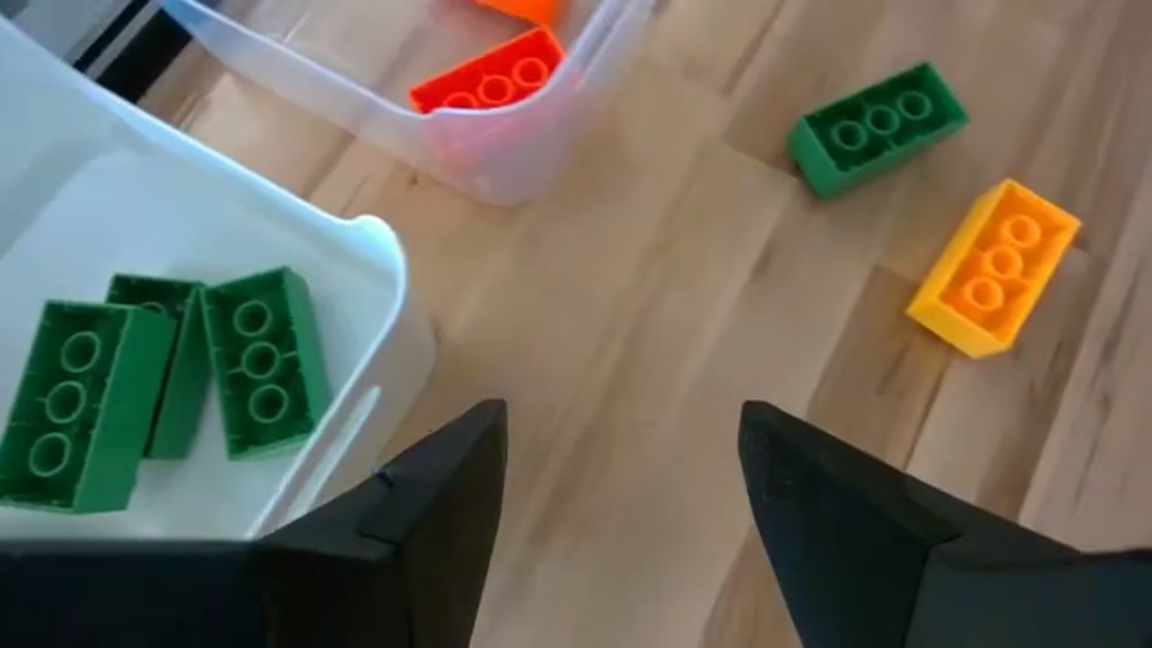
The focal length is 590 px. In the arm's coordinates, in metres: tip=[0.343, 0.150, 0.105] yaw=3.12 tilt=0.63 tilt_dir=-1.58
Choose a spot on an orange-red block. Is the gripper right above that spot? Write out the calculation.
Orange-red block: at (501, 78)
Spot straight below the gripper: (609, 466)
Error right in the picture ~ -0.043 m
Error up in the picture ~ 0.152 m
Picture right, in the arm's axes = (cos(yaw), sin(yaw)) = (cos(3.12), sin(3.12)) = (-1.000, 0.022)
Picture up, in the arm's axes = (-sin(yaw), cos(yaw)) = (-0.022, -1.000)
Move = error right * picture right + error up * picture up = -0.043 * (-1.000, 0.022) + 0.152 * (-0.022, -1.000) = (0.040, -0.153) m
Target = tip + move = (0.343, 0.150) + (0.040, -0.153) = (0.383, -0.003) m
Length of the move = sqrt(0.040**2 + (-0.153)**2) = 0.158 m
Lined up (within 0.02 m)? 0.158 >= 0.02, so no
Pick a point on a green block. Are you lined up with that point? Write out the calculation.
Green block: at (74, 441)
Spot straight below the gripper: (609, 466)
Error right in the picture ~ -0.168 m
Error up in the picture ~ 0.004 m
Picture right, in the arm's axes = (cos(yaw), sin(yaw)) = (cos(3.12), sin(3.12)) = (-1.000, 0.022)
Picture up, in the arm's axes = (-sin(yaw), cos(yaw)) = (-0.022, -1.000)
Move = error right * picture right + error up * picture up = -0.168 * (-1.000, 0.022) + 0.004 * (-0.022, -1.000) = (0.168, -0.008) m
Target = tip + move = (0.343, 0.150) + (0.168, -0.008) = (0.511, 0.142) m
Length of the move = sqrt(0.168**2 + (-0.008)**2) = 0.168 m
Lined up (within 0.02 m)? 0.168 >= 0.02, so no
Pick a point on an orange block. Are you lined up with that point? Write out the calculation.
Orange block: at (985, 281)
Spot straight below the gripper: (609, 466)
Error right in the picture ~ 0.144 m
Error up in the picture ~ 0.067 m
Picture right, in the arm's axes = (cos(yaw), sin(yaw)) = (cos(3.12), sin(3.12)) = (-1.000, 0.022)
Picture up, in the arm's axes = (-sin(yaw), cos(yaw)) = (-0.022, -1.000)
Move = error right * picture right + error up * picture up = 0.144 * (-1.000, 0.022) + 0.067 * (-0.022, -1.000) = (-0.145, -0.064) m
Target = tip + move = (0.343, 0.150) + (-0.145, -0.064) = (0.198, 0.086) m
Length of the move = sqrt((-0.145)**2 + (-0.064)**2) = 0.158 m
Lined up (within 0.02 m)? 0.158 >= 0.02, so no
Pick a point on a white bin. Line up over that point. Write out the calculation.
White bin: at (126, 200)
Spot straight below the gripper: (609, 466)
Error right in the picture ~ -0.204 m
Error up in the picture ~ 0.110 m
Picture right, in the arm's axes = (cos(yaw), sin(yaw)) = (cos(3.12), sin(3.12)) = (-1.000, 0.022)
Picture up, in the arm's axes = (-sin(yaw), cos(yaw)) = (-0.022, -1.000)
Move = error right * picture right + error up * picture up = -0.204 * (-1.000, 0.022) + 0.110 * (-0.022, -1.000) = (0.202, -0.114) m
Target = tip + move = (0.343, 0.150) + (0.202, -0.114) = (0.545, 0.036) m
Length of the move = sqrt(0.202**2 + (-0.114)**2) = 0.232 m
Lined up before moving (within 0.02 m)? 0.232 >= 0.02, so no
